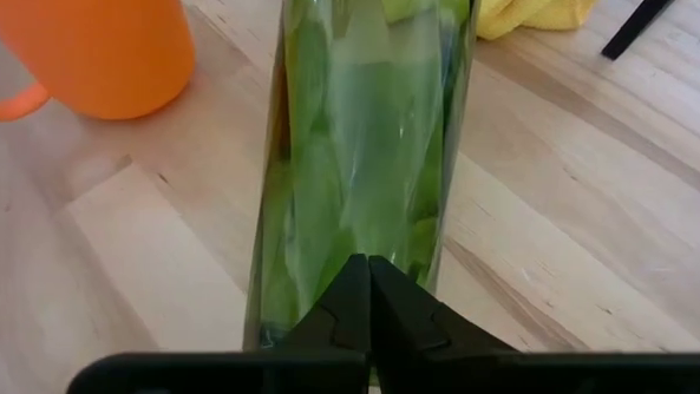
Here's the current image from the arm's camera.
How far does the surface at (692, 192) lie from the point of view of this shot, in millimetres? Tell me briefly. In camera coordinates, the surface at (692, 192) has a depth of 212 mm.
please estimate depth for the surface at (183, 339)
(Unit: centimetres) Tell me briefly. The surface at (183, 339) is at a depth of 16 cm.
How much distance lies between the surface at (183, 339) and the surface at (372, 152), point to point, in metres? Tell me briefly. Taking depth into account, the surface at (183, 339) and the surface at (372, 152) are 0.11 m apart.
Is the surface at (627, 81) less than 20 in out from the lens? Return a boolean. true
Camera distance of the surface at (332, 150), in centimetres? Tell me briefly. Relative to the camera, the surface at (332, 150) sits at a depth of 11 cm.
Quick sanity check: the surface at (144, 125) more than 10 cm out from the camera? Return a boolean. true
